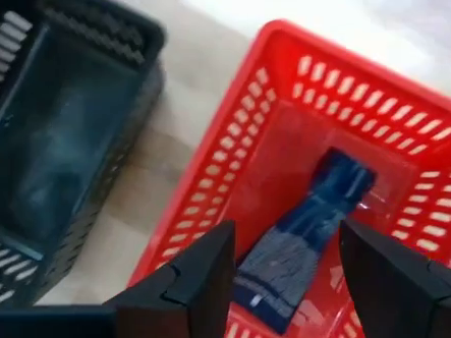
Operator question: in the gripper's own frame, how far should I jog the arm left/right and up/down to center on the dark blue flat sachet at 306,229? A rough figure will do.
Right 1cm, then down 3cm.
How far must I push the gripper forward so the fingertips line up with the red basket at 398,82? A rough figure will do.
4cm.
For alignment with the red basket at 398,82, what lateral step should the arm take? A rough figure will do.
Right 4cm.
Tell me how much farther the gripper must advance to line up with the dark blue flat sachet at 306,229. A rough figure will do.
6cm.
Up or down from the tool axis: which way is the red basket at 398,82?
Up.
